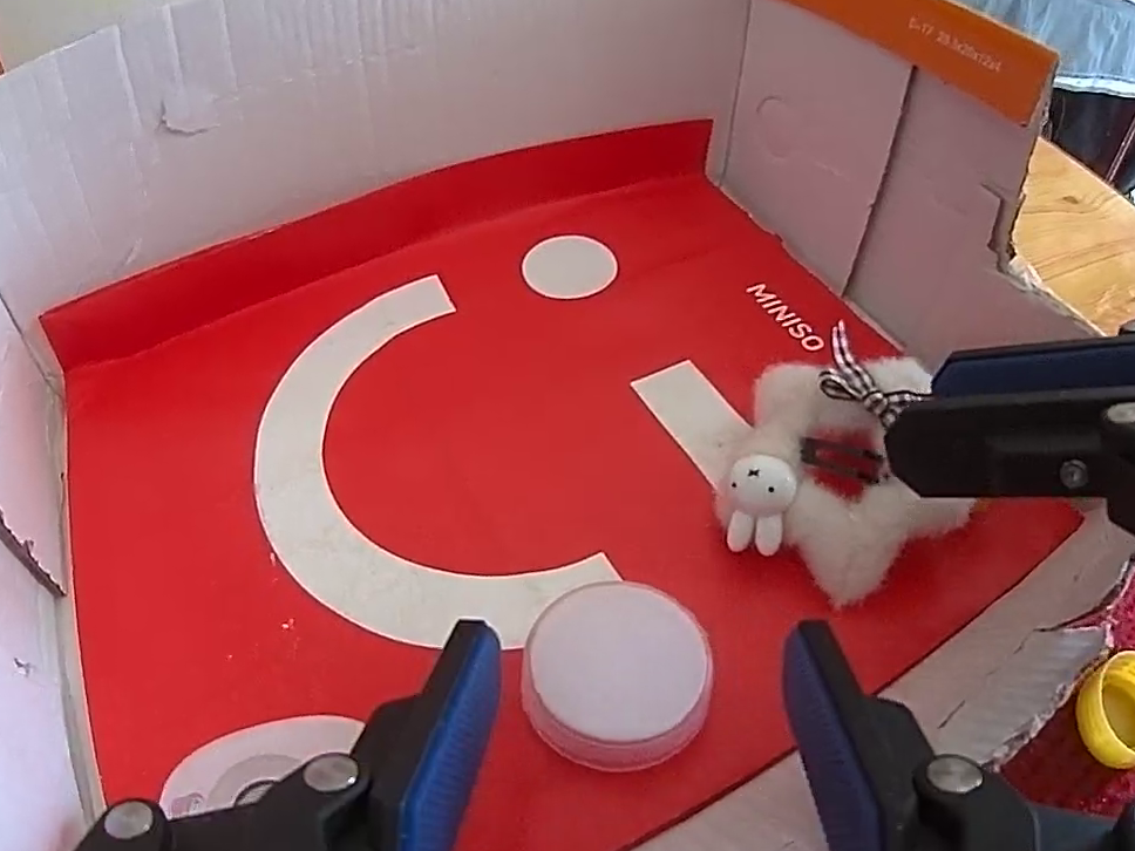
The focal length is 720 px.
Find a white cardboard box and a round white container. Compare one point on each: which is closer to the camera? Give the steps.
White cardboard box: pixel (359, 31), depth ~ 17.4 cm
Round white container: pixel (617, 681), depth ~ 13.5 cm
Compare the depths: 13.5 < 17.4
Closer: round white container
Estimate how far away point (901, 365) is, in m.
0.171
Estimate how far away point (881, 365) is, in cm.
17.1
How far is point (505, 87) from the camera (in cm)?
21.2
